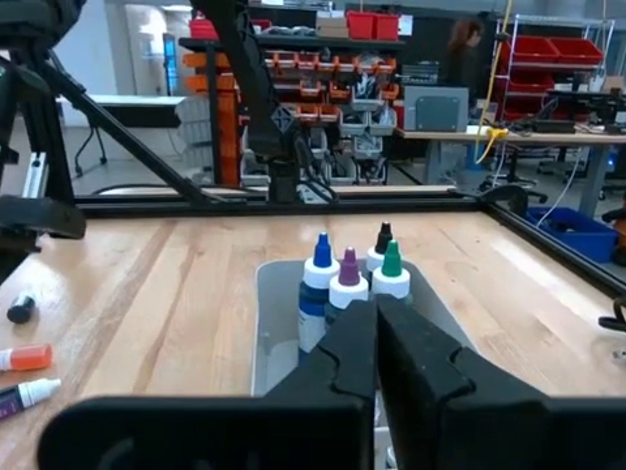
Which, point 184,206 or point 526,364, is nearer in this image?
point 526,364

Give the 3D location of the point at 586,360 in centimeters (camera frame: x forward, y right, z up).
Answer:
(36.6, 24.6, -11.4)

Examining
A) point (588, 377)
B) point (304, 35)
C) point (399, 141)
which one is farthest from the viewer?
point (399, 141)

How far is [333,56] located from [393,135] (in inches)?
20.12

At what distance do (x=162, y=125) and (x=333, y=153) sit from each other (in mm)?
1840

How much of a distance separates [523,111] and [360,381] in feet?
14.20

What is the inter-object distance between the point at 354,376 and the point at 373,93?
2.23 m

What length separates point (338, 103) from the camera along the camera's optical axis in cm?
218.9

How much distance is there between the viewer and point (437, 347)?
2.81 inches

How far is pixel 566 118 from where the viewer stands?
136.51 inches

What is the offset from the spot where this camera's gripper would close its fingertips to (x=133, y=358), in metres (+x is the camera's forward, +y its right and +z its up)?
(0.262, -0.170, -0.087)

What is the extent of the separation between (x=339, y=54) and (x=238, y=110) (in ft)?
2.08

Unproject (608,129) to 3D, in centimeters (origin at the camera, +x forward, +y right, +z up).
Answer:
(254.0, 184.7, 65.7)

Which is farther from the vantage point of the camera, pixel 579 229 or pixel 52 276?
pixel 579 229

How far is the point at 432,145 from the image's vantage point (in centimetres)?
245.1

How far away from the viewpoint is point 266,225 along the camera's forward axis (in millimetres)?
682

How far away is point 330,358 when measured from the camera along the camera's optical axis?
0.227 ft

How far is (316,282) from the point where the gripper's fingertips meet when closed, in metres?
0.21

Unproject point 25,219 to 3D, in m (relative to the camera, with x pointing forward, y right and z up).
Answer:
(0.282, -0.187, 0.010)

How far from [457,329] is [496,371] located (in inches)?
9.22

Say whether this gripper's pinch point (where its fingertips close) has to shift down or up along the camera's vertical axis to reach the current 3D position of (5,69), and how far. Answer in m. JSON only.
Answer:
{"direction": "up", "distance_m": 0.143}

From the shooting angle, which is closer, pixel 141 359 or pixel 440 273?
pixel 141 359

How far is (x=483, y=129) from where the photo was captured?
2.26 m

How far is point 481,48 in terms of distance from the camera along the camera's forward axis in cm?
381.4

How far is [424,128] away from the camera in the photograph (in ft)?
7.32

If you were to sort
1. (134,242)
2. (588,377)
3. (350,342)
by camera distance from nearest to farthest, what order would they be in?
(350,342) → (588,377) → (134,242)

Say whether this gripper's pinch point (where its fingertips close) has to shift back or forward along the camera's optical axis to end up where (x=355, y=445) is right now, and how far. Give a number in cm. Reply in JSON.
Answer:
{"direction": "back", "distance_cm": 7.3}
